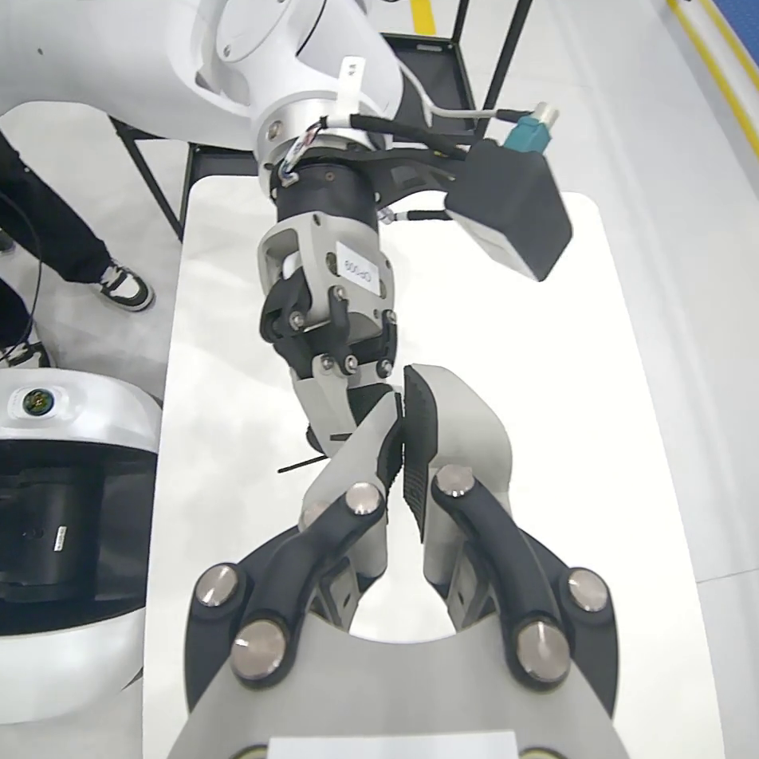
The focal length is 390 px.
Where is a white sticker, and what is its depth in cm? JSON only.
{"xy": [351, 74], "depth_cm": 17.5}
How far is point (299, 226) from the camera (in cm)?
18.0
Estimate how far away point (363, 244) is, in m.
0.210
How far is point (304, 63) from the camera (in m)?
0.200
